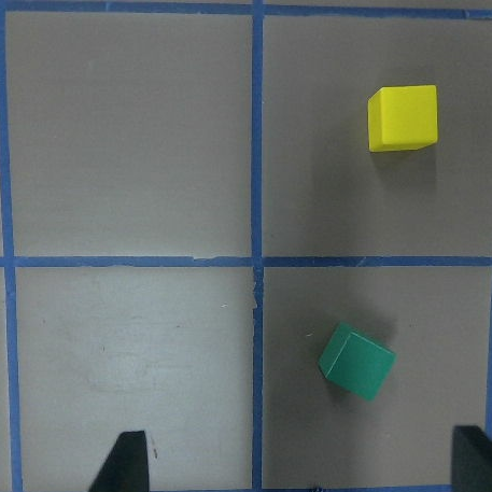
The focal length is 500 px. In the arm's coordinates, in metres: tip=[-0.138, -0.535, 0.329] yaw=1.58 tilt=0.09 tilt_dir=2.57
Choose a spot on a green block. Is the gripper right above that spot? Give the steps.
Green block: pixel (355, 363)
Going straight down, the gripper lands at: (256, 304)
Offset right in the picture ~ 0.087 m
Offset up in the picture ~ -0.050 m
Picture right, in the arm's axes = (cos(yaw), sin(yaw)) = (cos(1.58), sin(1.58)) = (-0.009, 1.000)
Picture up, in the arm's axes = (-sin(yaw), cos(yaw)) = (-1.000, -0.009)
Move = offset right * picture right + offset up * picture up = 0.087 * (-0.009, 1.000) + (-0.050) * (-1.000, -0.009) = (0.049, 0.087) m
Target = tip + move = (-0.138, -0.535) + (0.049, 0.087) = (-0.089, -0.448) m
Length of the move = sqrt(0.049**2 + 0.087**2) = 0.100 m
Lined up (within 0.02 m)? 0.100 >= 0.02, so no
